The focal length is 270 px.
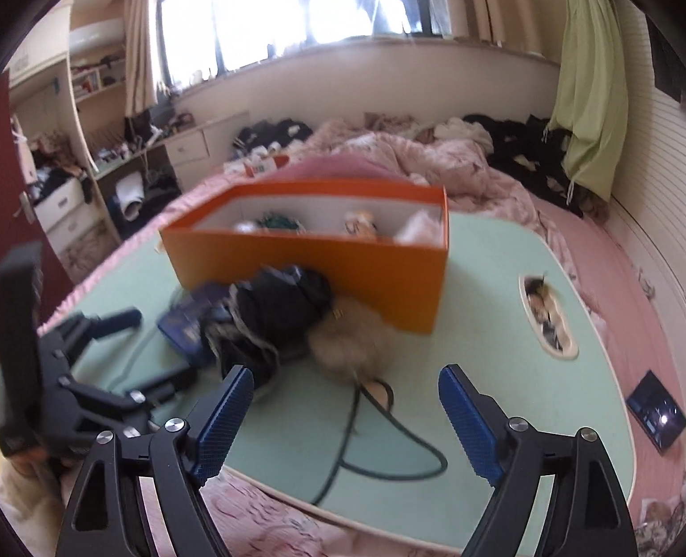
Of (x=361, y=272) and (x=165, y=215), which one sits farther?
(x=165, y=215)

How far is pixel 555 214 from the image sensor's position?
657 mm

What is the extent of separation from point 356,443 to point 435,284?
0.326ft

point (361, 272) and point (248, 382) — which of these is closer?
point (248, 382)

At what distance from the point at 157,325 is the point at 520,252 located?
1.184ft

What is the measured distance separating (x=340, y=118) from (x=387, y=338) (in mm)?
1424

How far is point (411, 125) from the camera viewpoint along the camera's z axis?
109.4cm

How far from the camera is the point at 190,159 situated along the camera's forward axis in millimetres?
1291

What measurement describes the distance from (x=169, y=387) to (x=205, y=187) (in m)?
1.245

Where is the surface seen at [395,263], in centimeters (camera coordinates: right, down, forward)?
(3.0, -0.9, 15.4)

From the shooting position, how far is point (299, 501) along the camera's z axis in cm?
9.5

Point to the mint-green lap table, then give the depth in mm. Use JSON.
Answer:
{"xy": [479, 303], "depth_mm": 202}

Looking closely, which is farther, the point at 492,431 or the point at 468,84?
the point at 468,84

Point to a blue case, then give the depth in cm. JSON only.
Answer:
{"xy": [185, 329], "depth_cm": 16.8}

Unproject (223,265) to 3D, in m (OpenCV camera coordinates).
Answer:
(-0.093, -0.011, 0.199)

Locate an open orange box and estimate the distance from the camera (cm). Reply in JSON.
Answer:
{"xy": [310, 255], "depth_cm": 16.8}

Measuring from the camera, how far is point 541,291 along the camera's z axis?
8.34 inches

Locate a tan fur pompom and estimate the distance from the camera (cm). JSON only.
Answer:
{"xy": [350, 343], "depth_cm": 14.4}

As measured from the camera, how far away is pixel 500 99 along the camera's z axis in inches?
36.10

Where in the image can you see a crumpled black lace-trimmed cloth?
(274,303)

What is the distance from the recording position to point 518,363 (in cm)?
15.1

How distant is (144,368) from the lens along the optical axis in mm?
163
